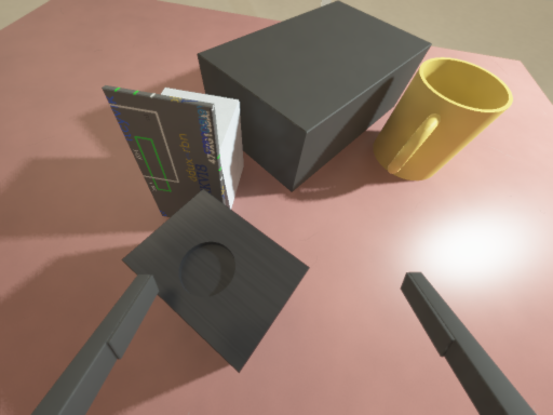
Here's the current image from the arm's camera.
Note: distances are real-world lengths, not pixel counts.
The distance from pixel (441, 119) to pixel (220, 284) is 20.7 cm.
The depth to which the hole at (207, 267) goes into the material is 0.4 cm.
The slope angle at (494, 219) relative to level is 0°.
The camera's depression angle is 60°.
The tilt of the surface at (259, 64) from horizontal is 0°.
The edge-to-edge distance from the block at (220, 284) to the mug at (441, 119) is 12.9 cm.
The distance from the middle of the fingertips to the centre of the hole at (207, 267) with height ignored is 3.7 cm.
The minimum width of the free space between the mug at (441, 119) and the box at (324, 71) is 1.6 cm.
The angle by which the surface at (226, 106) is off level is 0°.
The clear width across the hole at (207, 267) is 2.8 cm.
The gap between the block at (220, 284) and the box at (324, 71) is 7.4 cm.
